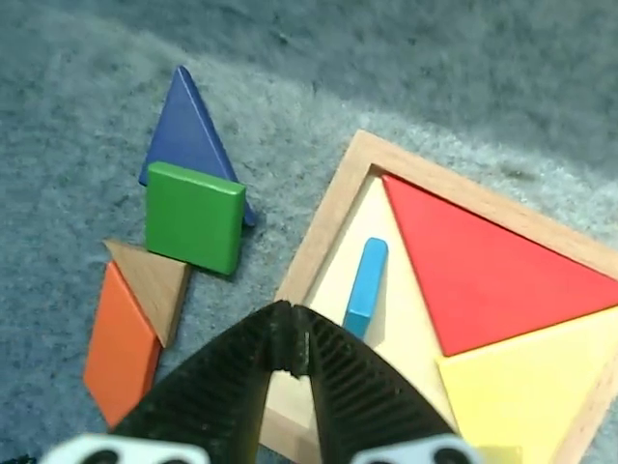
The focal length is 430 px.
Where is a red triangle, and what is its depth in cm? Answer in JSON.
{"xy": [483, 262], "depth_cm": 15.1}
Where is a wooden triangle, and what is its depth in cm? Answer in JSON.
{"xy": [155, 284], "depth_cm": 16.6}
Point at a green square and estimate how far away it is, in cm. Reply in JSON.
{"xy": [194, 217], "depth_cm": 15.6}
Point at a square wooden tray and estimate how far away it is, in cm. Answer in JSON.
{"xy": [319, 222], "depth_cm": 15.8}
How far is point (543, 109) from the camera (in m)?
0.156
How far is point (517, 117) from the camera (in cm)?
15.8
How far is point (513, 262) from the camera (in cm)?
14.9
